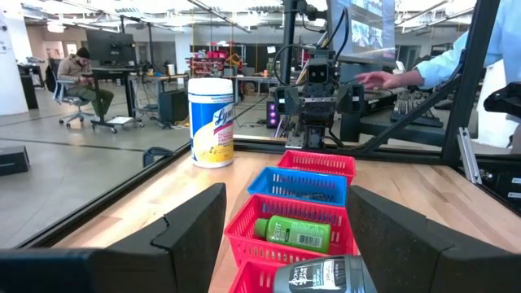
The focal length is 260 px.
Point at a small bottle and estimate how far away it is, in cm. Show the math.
Pixel: (301, 234)
Edges: (255, 227), (329, 239)
Size in the image = sqrt((329 - 255)^2 + (239 - 227)^2) = 75 px
Actual size: about 9.9 cm
Depth = focal length * actual size / size in the image = 260 * 9.9 / 75 = 34.3 cm
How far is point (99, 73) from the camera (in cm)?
325.6
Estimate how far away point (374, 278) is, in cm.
8.6
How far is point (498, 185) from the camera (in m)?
0.60
